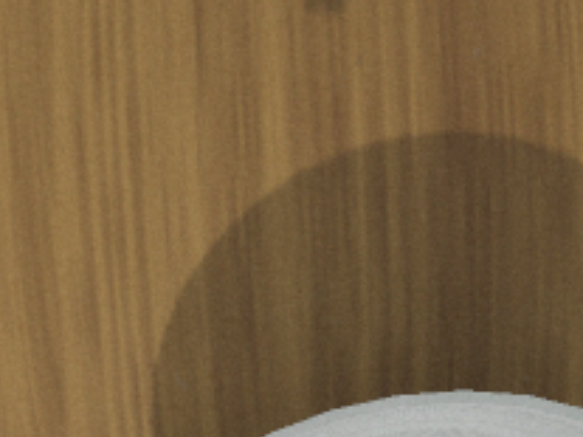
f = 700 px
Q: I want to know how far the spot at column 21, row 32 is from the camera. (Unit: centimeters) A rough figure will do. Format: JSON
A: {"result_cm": 20}
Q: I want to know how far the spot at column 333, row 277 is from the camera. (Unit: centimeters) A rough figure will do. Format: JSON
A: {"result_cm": 20}
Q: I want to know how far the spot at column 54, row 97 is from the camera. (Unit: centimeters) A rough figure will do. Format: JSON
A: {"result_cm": 20}
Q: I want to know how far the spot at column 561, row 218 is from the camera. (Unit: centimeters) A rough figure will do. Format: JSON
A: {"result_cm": 19}
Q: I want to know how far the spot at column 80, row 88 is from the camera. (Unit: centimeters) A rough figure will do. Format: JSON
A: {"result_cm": 20}
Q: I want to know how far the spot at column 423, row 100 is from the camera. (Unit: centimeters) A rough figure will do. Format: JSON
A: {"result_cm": 19}
